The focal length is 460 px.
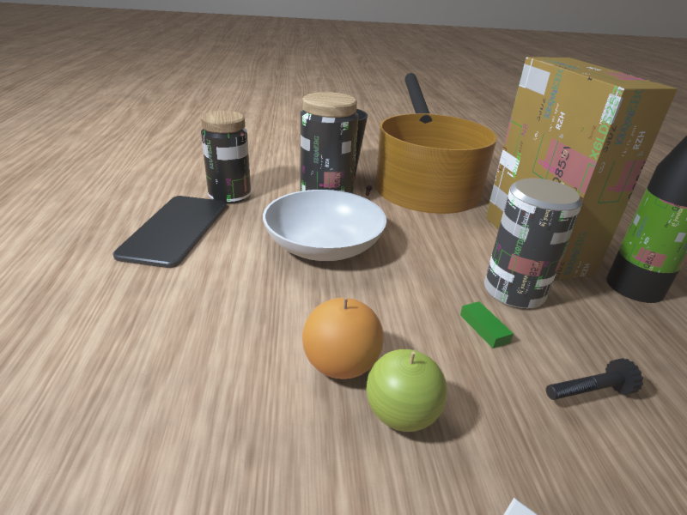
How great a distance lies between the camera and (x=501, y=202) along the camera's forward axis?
1.991ft

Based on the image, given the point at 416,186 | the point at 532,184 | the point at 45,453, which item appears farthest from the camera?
the point at 416,186

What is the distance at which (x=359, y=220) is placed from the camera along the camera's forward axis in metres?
0.59

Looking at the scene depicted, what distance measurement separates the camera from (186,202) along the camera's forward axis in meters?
0.62

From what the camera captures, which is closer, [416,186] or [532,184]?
[532,184]

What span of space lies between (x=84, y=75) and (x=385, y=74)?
0.87 metres

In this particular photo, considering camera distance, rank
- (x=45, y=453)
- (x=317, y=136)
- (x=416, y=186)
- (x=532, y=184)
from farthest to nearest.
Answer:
(x=416, y=186) → (x=317, y=136) → (x=532, y=184) → (x=45, y=453)

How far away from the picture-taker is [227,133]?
23.13 inches

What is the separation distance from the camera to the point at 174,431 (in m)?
0.33

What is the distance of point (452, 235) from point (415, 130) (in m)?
0.23

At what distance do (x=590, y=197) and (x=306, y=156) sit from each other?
1.115ft

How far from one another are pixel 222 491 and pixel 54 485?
10.8cm

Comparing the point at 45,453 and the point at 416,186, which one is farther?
the point at 416,186

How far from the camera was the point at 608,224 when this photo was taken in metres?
0.49

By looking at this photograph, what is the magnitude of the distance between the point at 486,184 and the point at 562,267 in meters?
0.27

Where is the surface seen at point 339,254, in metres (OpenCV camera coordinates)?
(-0.004, -0.003, 0.492)

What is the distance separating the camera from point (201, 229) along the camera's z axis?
22.10 inches

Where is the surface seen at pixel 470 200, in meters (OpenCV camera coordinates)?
(0.183, -0.082, 0.657)

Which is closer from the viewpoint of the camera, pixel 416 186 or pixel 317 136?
pixel 317 136

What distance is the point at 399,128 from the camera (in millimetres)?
734

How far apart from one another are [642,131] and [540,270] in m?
0.17

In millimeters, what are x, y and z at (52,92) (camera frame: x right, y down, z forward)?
(-684, -389, 1072)

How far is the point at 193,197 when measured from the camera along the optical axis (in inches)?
24.91
